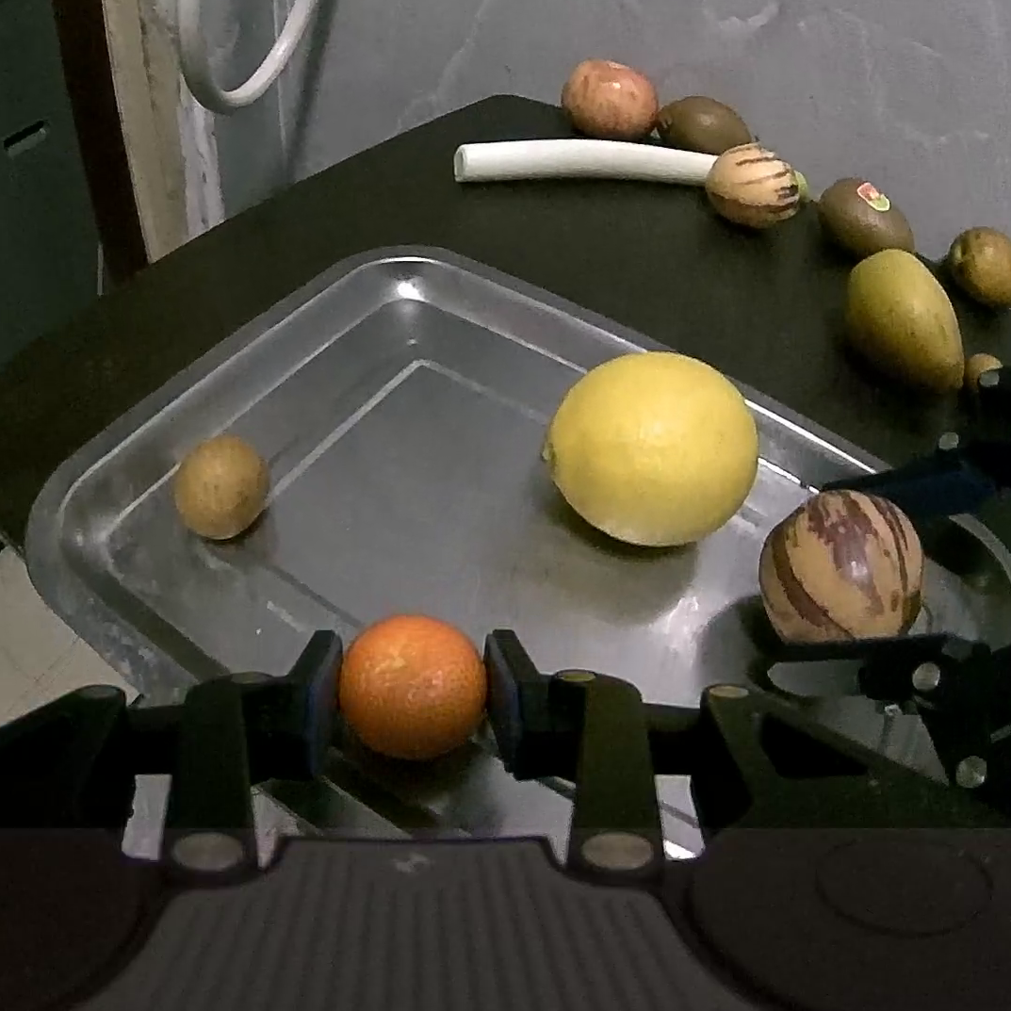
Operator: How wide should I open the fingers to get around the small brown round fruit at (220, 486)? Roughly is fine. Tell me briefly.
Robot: I'd say 0.03 m.
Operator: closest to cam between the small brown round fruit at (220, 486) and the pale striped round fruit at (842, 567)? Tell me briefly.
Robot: The pale striped round fruit is nearer.
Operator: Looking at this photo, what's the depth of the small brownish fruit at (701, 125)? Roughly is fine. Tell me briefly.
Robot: Estimated at 0.40 m.
